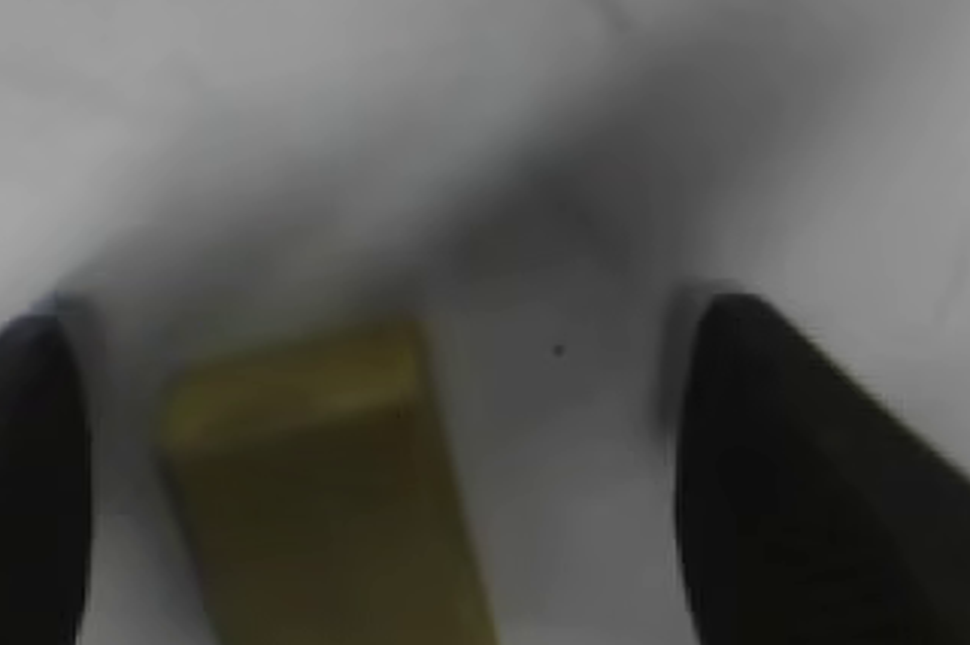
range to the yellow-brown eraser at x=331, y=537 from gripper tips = 0.4 in
